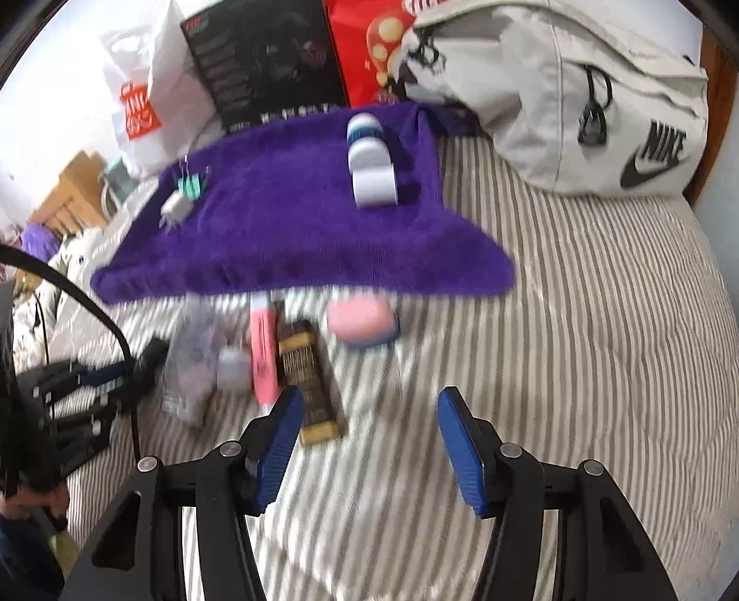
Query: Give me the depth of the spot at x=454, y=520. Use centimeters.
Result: 11.3 cm.
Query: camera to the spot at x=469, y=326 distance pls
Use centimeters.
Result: 16.7 cm.
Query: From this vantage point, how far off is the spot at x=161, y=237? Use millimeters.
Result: 271 mm.
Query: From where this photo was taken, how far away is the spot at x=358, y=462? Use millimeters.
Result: 137 mm.
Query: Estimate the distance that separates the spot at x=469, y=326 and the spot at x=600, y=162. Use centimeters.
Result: 17.9 cm.
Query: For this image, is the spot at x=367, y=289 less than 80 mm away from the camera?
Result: Nope.
